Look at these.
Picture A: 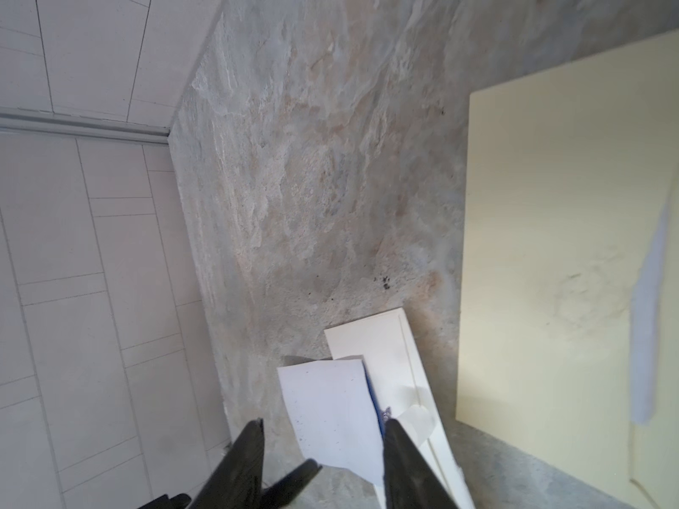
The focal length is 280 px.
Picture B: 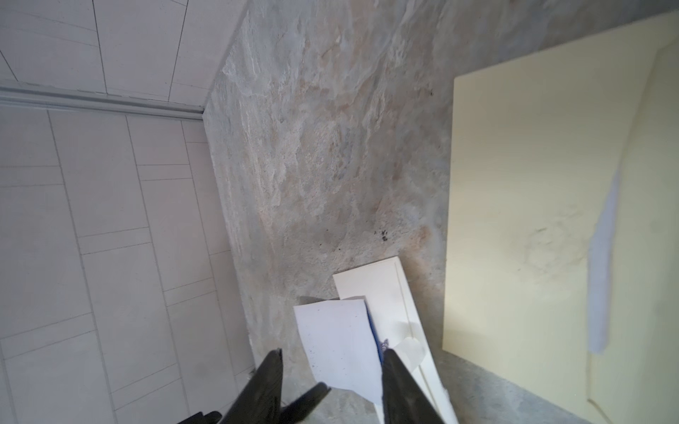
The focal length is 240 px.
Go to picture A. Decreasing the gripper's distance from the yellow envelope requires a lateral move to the right.
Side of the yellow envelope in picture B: right.
